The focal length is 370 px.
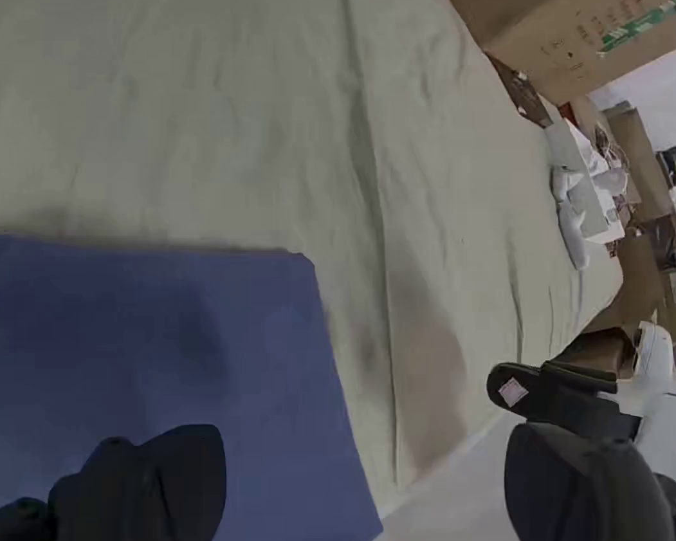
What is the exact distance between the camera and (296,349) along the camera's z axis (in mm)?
210

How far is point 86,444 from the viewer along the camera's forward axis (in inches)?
5.15

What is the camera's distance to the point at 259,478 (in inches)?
6.81

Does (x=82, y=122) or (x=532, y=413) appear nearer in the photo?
(x=82, y=122)

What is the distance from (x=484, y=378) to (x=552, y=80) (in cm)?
87.7

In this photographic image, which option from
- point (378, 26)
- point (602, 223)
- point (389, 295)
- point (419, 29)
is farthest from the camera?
point (602, 223)

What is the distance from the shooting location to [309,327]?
0.22 meters

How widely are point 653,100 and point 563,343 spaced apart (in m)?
2.03

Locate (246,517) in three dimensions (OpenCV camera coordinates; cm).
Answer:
(-5.0, 13.0, 16.2)

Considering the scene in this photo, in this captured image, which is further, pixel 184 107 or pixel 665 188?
pixel 665 188

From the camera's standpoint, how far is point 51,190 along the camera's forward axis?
15.7 cm

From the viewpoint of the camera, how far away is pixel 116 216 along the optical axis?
0.18 m

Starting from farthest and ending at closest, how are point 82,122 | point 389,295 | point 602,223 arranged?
point 602,223 > point 389,295 > point 82,122

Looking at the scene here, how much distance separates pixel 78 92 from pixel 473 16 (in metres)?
0.77

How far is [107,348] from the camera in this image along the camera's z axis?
14.9 cm

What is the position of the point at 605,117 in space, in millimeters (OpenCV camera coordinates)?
(1188, -698, 1255)

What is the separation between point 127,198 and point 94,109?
0.215 ft

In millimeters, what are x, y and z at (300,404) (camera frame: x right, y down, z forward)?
(-22, 77, 200)

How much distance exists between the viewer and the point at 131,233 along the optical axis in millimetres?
180

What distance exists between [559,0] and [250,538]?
2.878 feet

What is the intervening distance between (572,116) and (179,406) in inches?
49.32

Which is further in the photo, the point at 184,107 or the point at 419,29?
the point at 419,29

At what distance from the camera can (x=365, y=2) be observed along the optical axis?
1.298 ft
